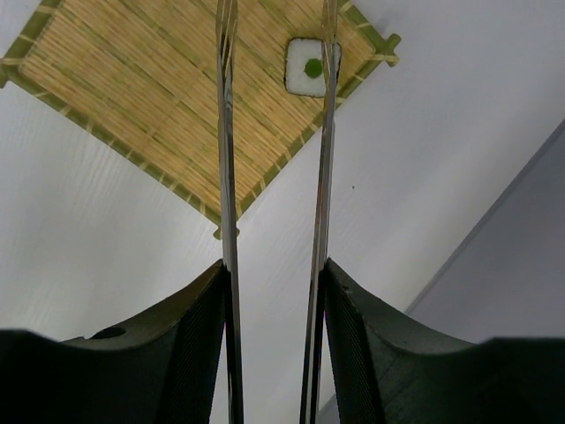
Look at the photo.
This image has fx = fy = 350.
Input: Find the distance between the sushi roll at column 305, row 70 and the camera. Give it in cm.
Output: 26.3cm
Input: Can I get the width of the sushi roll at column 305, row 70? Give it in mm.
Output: 28mm
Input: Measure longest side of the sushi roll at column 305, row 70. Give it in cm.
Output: 4.0cm
